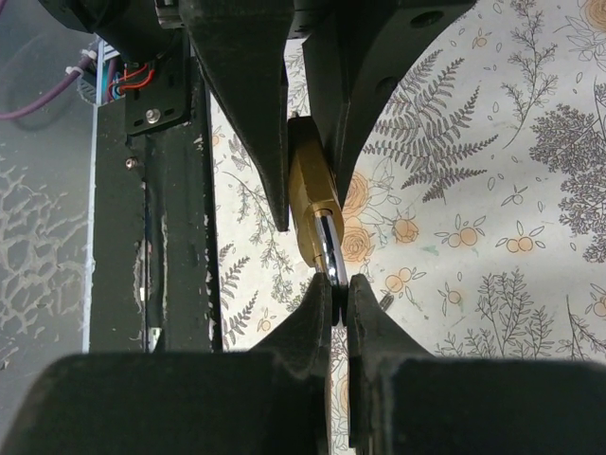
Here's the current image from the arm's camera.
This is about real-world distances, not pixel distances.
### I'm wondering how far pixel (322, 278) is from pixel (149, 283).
10.6 inches.

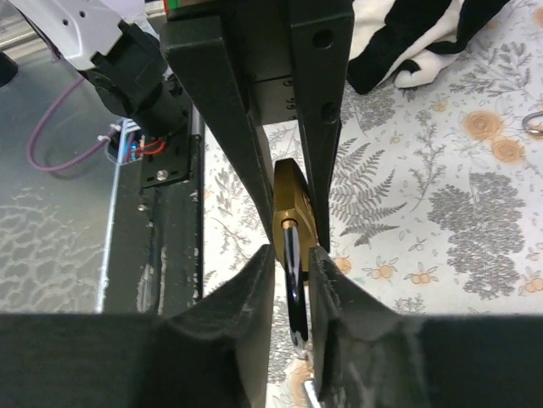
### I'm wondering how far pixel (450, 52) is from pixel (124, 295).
18.4 inches.

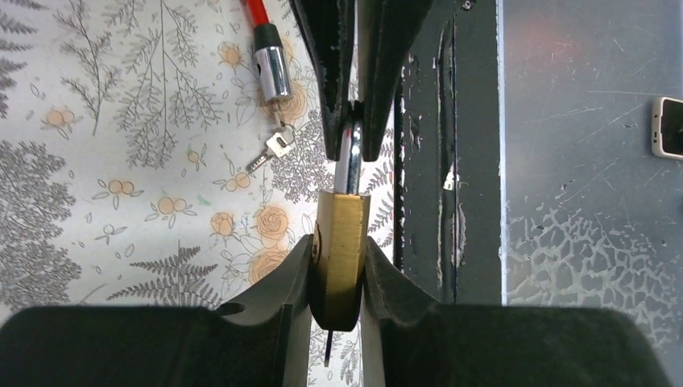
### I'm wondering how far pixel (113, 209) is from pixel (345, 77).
9.3 inches.

